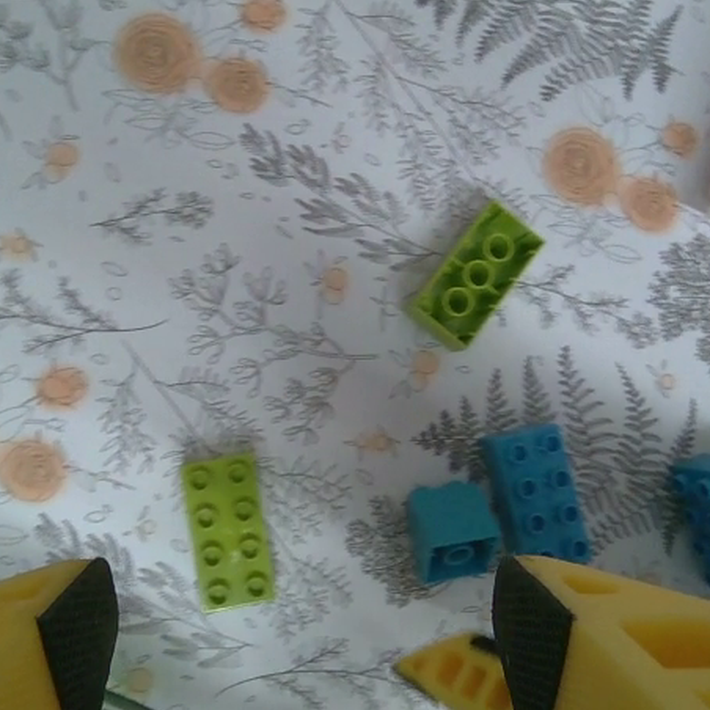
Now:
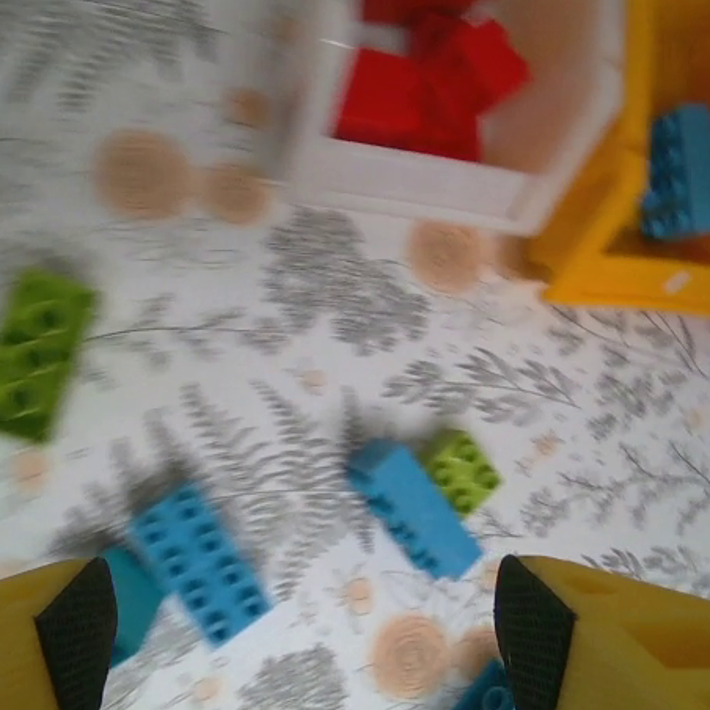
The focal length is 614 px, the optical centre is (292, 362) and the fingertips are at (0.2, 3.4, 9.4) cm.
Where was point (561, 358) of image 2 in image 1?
out of view
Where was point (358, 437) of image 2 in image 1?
[689, 447]
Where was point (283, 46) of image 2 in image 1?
out of view
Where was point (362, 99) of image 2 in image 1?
out of view
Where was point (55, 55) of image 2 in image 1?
[545, 54]
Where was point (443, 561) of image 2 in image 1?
out of view
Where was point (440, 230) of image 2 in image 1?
out of view
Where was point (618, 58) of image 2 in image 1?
out of view
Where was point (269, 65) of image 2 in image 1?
[709, 110]
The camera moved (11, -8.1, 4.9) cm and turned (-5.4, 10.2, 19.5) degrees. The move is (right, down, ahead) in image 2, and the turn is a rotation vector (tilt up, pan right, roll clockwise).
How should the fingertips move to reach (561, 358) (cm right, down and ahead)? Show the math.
Match in image 1: out of view, so can't triangulate
Depth by eye ≈ 31.5 cm
Right of the camera = (x − centre x) × depth ÷ focal length = (561 − 292) × 31.5 ÷ 614 = 13.8 cm
Down from the camera = (y − centre y) × depth ÷ focal length = (358 − 362) × 31.5 ÷ 614 = -0.2 cm
Offset = (right, down, depth) − fingertips = (13.8, -0.2, 31.5) − (0.2, 3.4, 9.4) = (13.6, -3.6, 22.1) cm
Would closing now pinch that exact spot? no
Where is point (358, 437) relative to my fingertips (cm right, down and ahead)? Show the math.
Match in image 1: (689, 447)
Lens distortion: small
Without the rotation = (689, 447) rotated by (5.4, -10.2, -19.5) degrees = (546, 277)
Parallax in x = 546 − 358 = 188 px
Pixels from centre = 546 − 292 = 254 px
Depth = (focal length × move right − pixels from centre × move ahead) ÷ parallax = (614 × 11 − 254 × 4.9) ÷ 188 = (6754 − 1244.6) ÷ 188 = 5509.4 ÷ 188 = 29.3 cm
Right of the camera = (x − centre x) × depth ÷ focal length = (358 − 292) × 29.3 ÷ 614 = 3.1 cm
Down from the camera = (y − centre y) × depth ÷ focal length = (437 − 362) × 29.3 ÷ 614 = 3.6 cm
Offset = (right, down, depth) − fingertips = (3.1, 3.6, 29.3) − (0.2, 3.4, 9.4) = (2.9, 0.2, 19.9) cm
Would closing now pinch that exact spot? no
